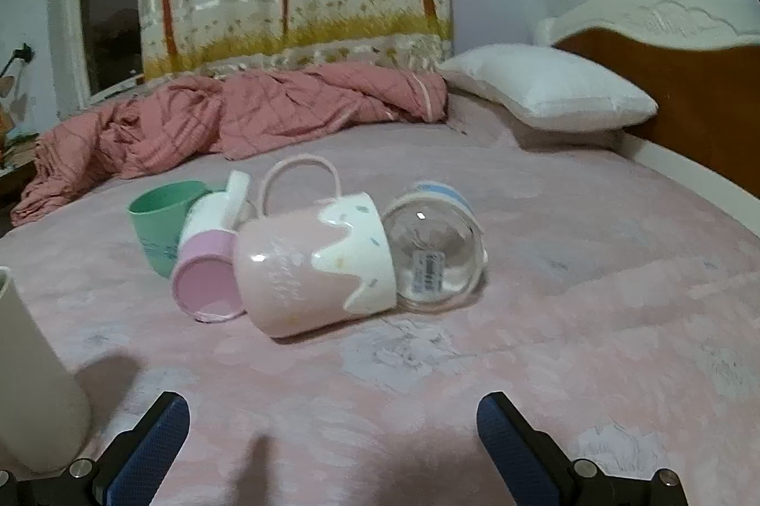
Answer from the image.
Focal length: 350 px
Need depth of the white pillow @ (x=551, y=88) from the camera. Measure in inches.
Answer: 20.1
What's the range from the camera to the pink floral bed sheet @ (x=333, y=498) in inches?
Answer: 5.0
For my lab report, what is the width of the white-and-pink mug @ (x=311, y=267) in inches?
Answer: 3.6
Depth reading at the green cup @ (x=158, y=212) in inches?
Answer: 11.7
